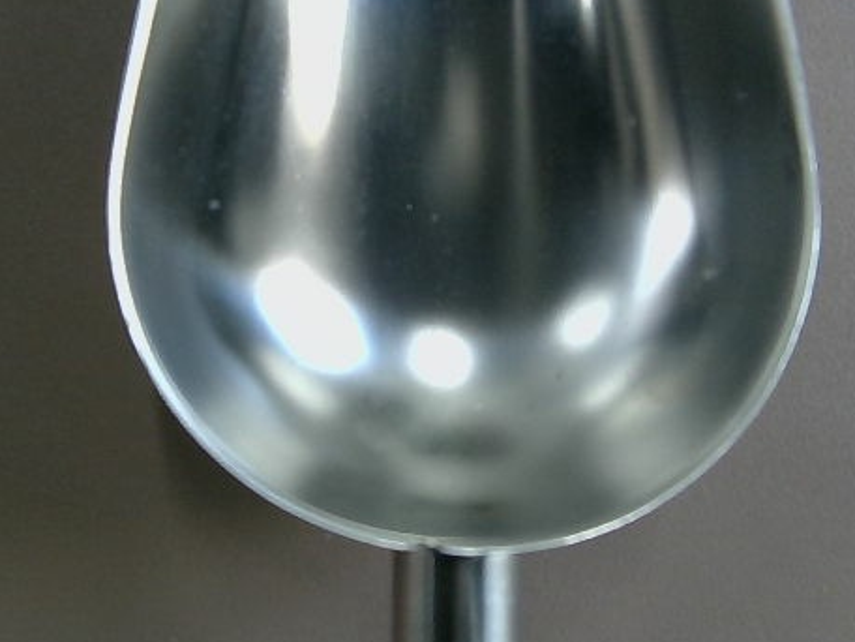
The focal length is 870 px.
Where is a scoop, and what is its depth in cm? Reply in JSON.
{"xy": [465, 175], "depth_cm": 14.8}
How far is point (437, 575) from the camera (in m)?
0.119
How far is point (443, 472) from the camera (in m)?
0.129
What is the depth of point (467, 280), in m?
0.145
